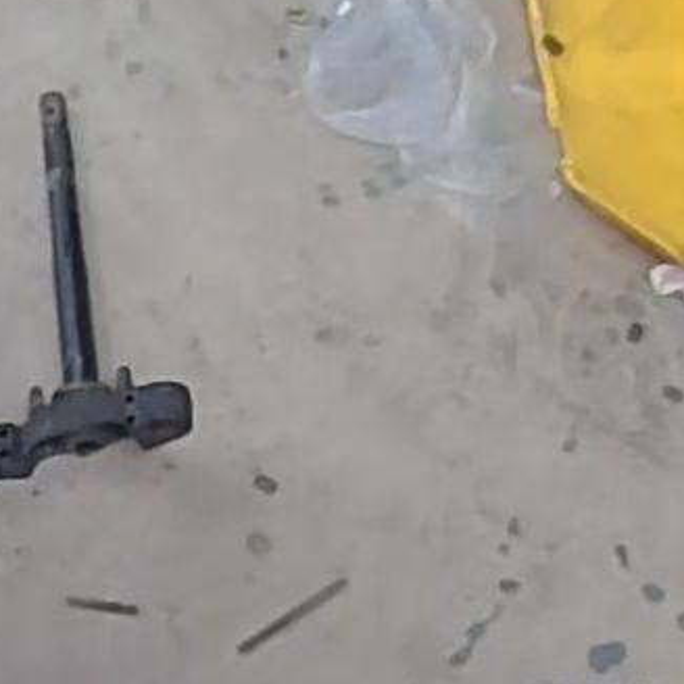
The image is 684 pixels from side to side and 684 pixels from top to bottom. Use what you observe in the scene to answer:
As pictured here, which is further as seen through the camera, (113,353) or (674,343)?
(674,343)

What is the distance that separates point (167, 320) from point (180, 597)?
0.802 ft

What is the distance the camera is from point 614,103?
132.0 centimetres

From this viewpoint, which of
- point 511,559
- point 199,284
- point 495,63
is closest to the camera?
point 511,559

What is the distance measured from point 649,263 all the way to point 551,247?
0.082m

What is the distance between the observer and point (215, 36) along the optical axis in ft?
4.331

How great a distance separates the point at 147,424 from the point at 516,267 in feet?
1.235

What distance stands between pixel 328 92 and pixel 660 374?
0.390 meters

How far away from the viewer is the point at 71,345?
1079 mm

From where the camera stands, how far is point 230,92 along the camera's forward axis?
50.57 inches

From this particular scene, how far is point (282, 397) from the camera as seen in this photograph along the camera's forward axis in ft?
3.641

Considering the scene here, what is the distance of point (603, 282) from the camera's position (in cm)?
121.4

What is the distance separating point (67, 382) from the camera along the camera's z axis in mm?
1063

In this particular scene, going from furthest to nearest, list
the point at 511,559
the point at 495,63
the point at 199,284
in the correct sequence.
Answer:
1. the point at 495,63
2. the point at 199,284
3. the point at 511,559

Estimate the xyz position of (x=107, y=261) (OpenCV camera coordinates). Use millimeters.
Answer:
(-196, -67, 1162)

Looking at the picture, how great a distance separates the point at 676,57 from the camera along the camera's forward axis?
4.433ft

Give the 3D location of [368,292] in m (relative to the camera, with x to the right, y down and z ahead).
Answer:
(0.021, -0.041, 1.177)

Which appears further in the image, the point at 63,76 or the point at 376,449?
the point at 63,76

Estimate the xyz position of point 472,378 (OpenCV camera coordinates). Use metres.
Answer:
(0.103, 0.028, 1.141)

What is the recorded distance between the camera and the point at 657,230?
122.4cm

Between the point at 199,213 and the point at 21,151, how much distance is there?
0.538ft

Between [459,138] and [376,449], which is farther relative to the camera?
[459,138]

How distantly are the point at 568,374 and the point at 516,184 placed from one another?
7.36 inches
